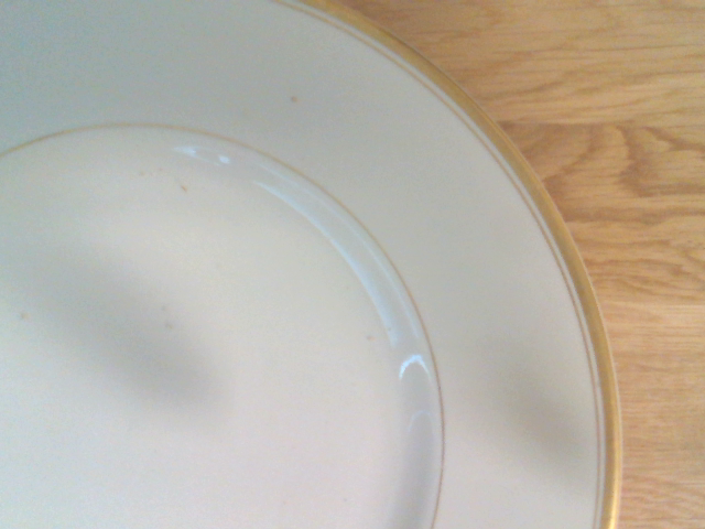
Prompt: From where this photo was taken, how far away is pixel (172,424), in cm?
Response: 19.0 cm

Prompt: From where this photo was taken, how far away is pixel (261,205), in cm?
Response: 19.1 cm

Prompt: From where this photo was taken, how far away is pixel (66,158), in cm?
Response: 19.0 cm

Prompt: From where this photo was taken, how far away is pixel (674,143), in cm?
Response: 19.6 cm

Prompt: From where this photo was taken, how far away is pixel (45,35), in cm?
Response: 17.9 cm

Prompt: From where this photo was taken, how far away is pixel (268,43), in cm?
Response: 17.8 cm

